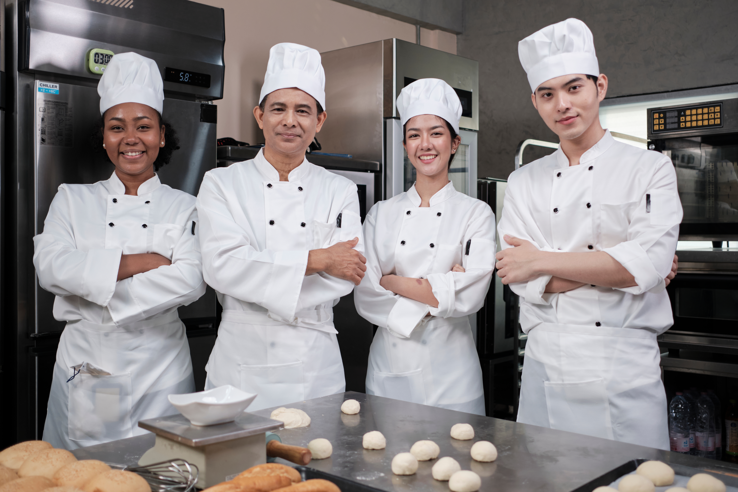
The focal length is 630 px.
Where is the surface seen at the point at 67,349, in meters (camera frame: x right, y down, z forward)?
(-1.00, 0.35, 2.10)

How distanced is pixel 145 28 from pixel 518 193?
160 cm

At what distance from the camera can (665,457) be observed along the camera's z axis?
122cm

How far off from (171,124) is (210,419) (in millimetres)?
1754

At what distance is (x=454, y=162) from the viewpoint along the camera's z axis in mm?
3445

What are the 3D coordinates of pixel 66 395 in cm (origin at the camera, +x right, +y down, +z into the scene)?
(-100, 50, 209)

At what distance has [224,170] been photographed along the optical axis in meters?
2.19

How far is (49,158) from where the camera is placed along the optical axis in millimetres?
2275

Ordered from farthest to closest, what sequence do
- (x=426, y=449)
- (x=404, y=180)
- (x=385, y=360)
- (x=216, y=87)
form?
(x=404, y=180), (x=216, y=87), (x=385, y=360), (x=426, y=449)

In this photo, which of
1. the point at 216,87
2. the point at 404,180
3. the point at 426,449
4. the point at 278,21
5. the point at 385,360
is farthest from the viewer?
the point at 278,21

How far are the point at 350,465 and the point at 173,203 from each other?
1.37m

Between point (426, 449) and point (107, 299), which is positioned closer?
point (426, 449)

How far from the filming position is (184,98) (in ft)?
8.82

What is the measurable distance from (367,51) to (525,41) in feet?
4.58

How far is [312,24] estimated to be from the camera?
4020mm

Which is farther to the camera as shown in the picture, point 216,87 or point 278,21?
point 278,21

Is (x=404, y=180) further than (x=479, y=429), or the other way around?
(x=404, y=180)

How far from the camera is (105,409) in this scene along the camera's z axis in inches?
81.7

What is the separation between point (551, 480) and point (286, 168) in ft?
4.72

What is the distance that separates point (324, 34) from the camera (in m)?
4.10

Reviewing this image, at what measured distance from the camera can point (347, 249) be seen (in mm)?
2043

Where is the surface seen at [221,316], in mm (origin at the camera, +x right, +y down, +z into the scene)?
(-605, 289, 2584)

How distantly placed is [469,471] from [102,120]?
74.2 inches
